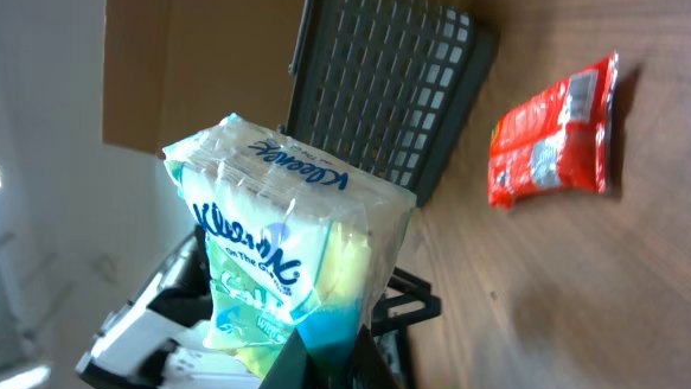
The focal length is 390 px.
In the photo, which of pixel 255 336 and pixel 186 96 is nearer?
pixel 255 336

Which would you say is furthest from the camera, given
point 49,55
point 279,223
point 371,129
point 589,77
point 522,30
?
point 49,55

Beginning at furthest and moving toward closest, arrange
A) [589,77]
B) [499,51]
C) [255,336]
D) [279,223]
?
1. [499,51]
2. [589,77]
3. [255,336]
4. [279,223]

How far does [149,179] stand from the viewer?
3.02 metres

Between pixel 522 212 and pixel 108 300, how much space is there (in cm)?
396.7

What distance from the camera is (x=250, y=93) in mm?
904

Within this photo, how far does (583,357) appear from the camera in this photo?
0.934ft

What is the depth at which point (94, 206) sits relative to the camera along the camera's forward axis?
3083 millimetres

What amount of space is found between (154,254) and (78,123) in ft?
3.94

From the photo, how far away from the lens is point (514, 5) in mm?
536

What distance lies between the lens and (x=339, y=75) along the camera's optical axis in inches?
22.22

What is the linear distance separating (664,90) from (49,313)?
4.47 metres

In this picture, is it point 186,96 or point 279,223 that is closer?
point 279,223

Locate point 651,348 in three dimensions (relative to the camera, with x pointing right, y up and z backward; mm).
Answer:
(188, -94, -240)

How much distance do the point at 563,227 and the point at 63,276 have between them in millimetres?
4074

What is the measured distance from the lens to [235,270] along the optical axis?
98mm

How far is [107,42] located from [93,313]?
138.76 inches

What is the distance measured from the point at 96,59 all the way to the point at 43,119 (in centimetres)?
64.2

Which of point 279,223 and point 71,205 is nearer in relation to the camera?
point 279,223

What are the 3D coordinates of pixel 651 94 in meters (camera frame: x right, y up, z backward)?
(0.222, 0.073, -0.286)

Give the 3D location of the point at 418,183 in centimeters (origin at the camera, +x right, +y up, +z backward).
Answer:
(12.8, 1.9, -67.8)

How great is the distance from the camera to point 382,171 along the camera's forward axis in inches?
26.35

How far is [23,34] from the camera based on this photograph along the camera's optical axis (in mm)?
2535
